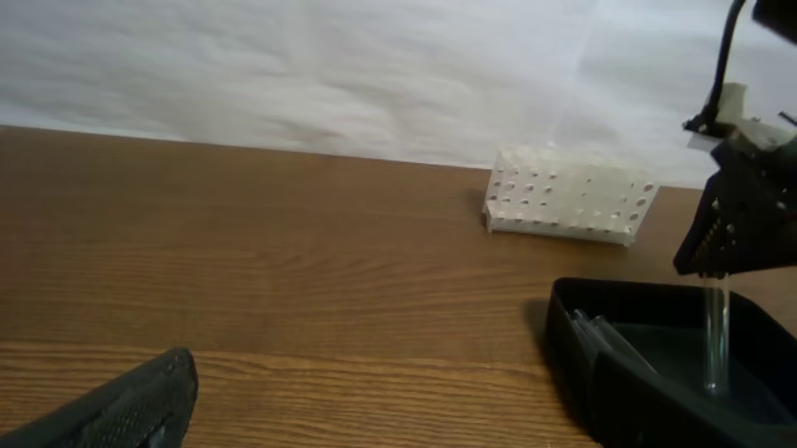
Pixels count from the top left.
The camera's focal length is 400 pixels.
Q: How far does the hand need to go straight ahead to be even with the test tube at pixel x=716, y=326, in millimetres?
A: around 181 millimetres
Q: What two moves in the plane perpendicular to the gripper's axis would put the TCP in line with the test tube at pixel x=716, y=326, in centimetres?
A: right by 25 centimetres, then down by 14 centimetres
